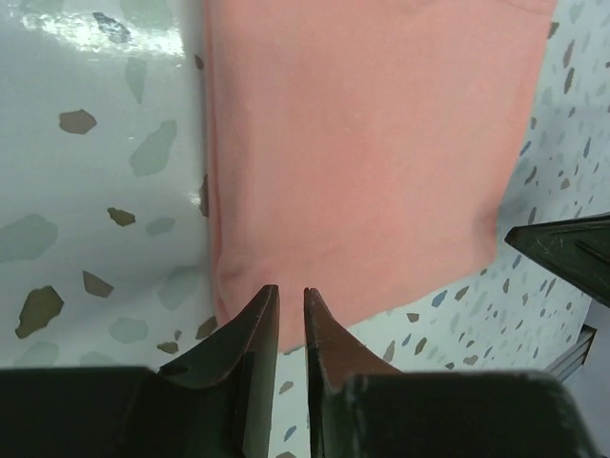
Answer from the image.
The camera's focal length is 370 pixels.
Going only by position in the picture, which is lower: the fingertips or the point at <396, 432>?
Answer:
The point at <396, 432>
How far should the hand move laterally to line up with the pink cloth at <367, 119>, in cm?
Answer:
Right 3.6 centimeters
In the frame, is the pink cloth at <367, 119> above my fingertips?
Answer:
Yes
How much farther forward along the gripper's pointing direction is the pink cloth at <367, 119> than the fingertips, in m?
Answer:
0.082 meters
